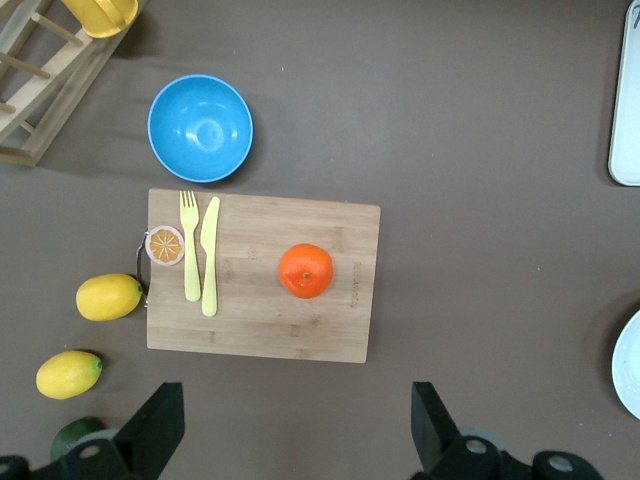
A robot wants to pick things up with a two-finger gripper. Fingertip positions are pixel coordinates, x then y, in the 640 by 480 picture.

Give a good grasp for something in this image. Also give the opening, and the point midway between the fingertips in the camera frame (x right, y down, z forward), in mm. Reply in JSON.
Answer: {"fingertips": [[52, 348], [92, 394]], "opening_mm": 88, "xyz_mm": [-364, 186, 559]}

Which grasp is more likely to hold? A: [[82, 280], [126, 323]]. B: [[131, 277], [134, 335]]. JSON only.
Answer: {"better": "A", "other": "slips"}

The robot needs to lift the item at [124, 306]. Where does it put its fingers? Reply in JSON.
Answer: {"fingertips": [[97, 268], [128, 321]]}

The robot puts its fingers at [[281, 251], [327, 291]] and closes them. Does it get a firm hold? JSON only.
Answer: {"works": true}

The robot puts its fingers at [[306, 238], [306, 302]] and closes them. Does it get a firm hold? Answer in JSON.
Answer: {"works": true}

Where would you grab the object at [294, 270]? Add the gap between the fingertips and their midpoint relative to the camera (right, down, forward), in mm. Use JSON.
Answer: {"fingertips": [[273, 267], [338, 273]], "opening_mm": 90, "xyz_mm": [-24, 36, 534]}

